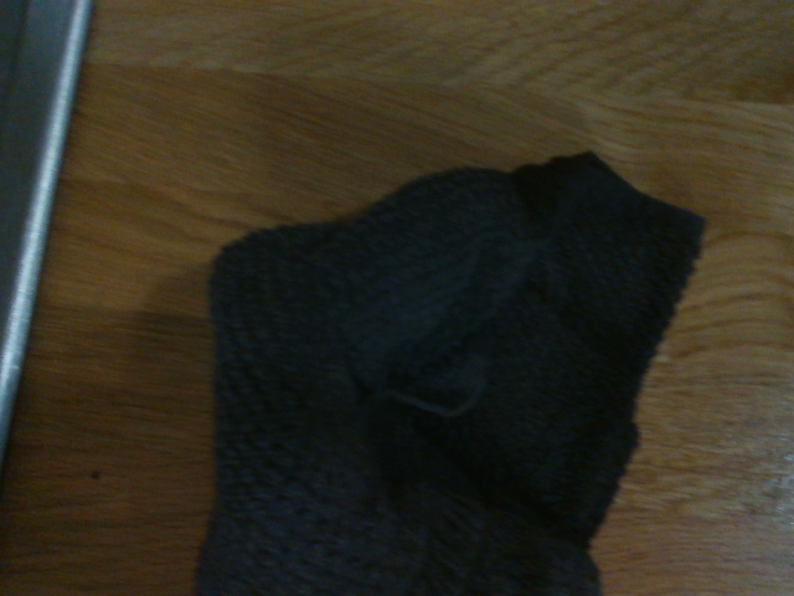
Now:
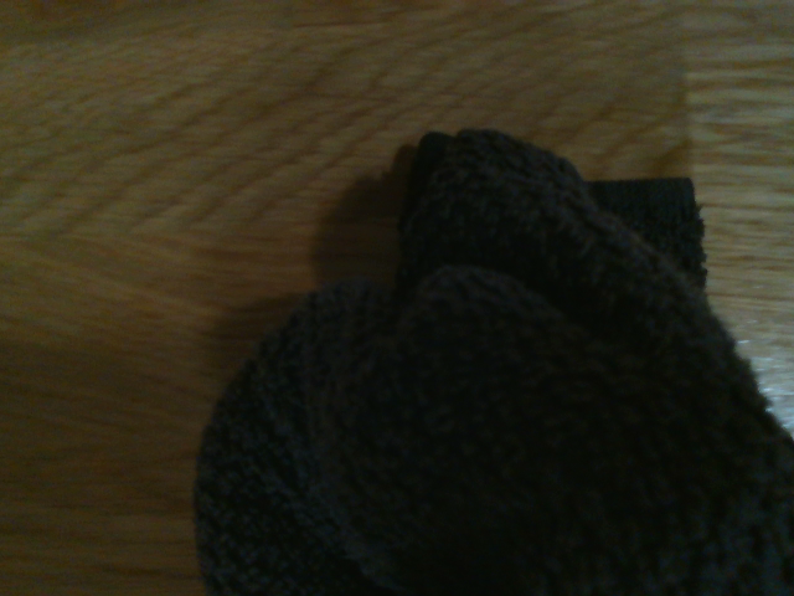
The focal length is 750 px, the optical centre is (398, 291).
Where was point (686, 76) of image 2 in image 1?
out of view
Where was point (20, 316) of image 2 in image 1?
[503, 135]
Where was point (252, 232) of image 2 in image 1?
[660, 102]
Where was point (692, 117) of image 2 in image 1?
out of view
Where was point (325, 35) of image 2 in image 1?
out of view
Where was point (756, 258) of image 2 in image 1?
out of view
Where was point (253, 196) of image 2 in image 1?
[664, 79]
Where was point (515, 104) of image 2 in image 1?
out of view
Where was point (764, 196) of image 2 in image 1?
out of view
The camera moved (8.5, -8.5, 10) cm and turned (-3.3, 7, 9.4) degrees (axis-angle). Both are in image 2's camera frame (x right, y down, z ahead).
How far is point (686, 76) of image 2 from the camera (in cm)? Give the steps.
In image 1: out of view, so can't triangulate
Depth by eye ≈ 19.3 cm
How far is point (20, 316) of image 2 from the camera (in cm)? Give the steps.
In image 1: (503, 135)
Lens distortion: small
Without the rotation = (503, 135) rotated by (3.3, -7, -9.4) degrees = (381, 83)
Parallax in x = 381 − 20 = 361 px
Pixels from centre = 381 − 398 = -17 px
Depth = (focal length × move right − pixels from centre × move ahead) ÷ parallax = (750 × 8.5 − (-17) × 10) ÷ 361 = (6375 − (-170)) ÷ 361 = 6545 ÷ 361 = 18.1 cm
